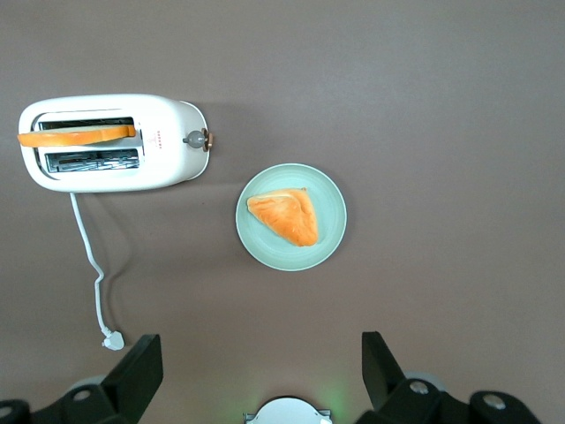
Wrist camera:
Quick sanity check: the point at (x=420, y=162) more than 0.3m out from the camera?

Yes.

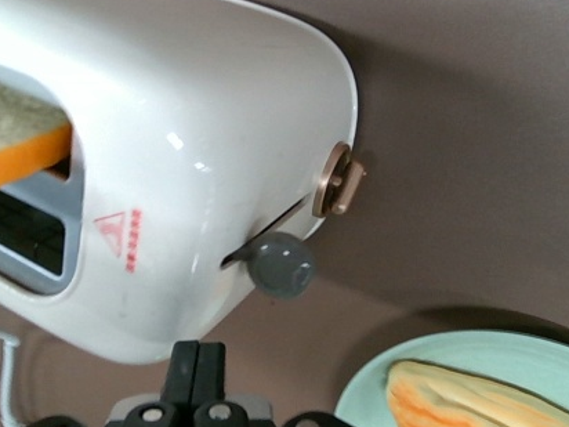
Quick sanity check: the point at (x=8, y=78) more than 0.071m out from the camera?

Yes.

